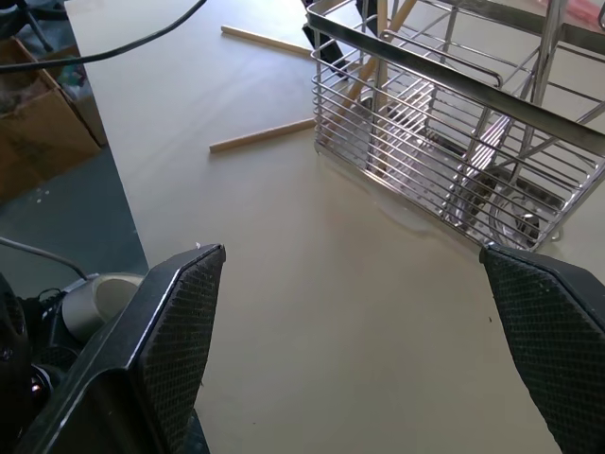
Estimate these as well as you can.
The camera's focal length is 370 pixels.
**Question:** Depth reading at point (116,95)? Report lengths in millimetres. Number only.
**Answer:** 449

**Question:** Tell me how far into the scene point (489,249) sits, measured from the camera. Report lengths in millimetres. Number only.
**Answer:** 98

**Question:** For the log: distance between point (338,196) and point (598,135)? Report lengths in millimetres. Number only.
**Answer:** 204

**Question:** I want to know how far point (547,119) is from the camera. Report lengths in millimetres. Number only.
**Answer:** 169

